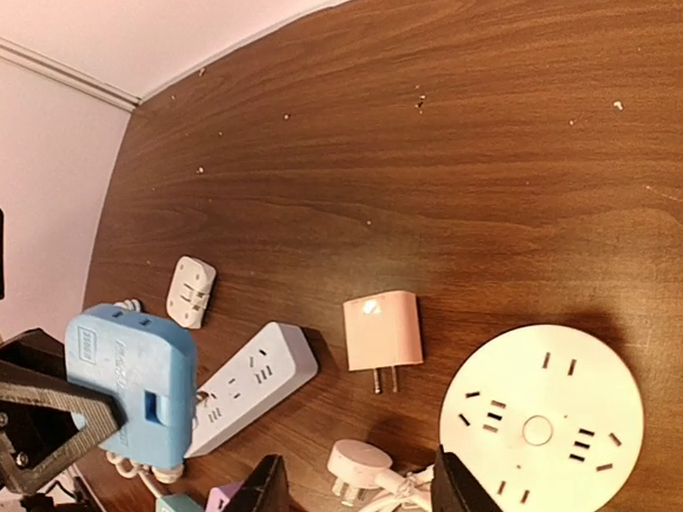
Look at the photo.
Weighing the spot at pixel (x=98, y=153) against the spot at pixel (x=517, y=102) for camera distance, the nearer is the spot at pixel (x=517, y=102).
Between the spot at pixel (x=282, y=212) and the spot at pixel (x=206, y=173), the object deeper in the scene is the spot at pixel (x=206, y=173).
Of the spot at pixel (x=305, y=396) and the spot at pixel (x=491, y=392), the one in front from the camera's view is the spot at pixel (x=491, y=392).
